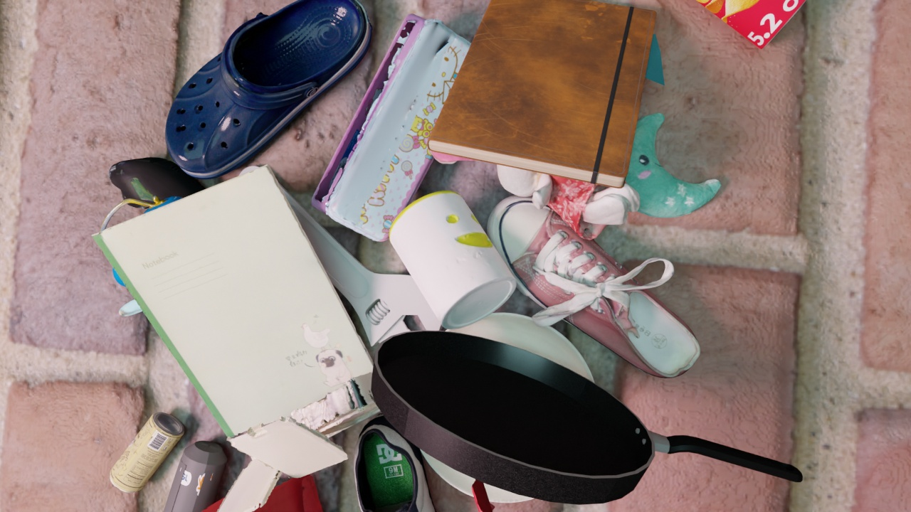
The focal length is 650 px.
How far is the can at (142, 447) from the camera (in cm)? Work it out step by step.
Edges: (174, 416), (119, 489)
True span across the line of sight ≈ 9.7 cm
Span in pixels = √((174 − 119)² + (489 − 416)²) = 91 px
Distance from the camera = focal length × true span ÷ span in pixels = 650 × 9.7 ÷ 91 = 69.3 cm
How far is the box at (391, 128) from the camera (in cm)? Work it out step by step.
Edges: (449, 28), (348, 227)
True span across the line of sight ≈ 21.8 cm
Span in pixels = √((449 − 348)² + (227 − 28)²) = 223 px
Distance from the camera = focal length × true span ÷ span in pixels = 650 × 21.8 ÷ 223 = 63.5 cm
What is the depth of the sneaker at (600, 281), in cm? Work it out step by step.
Edges: (486, 230), (695, 338)
True span across the line of sight ≈ 21.9 cm
Span in pixels = √((695 − 486)² + (338 − 230)²) = 235 px
Distance from the camera = focal length × true span ÷ span in pixels = 650 × 21.9 ÷ 235 = 60.6 cm
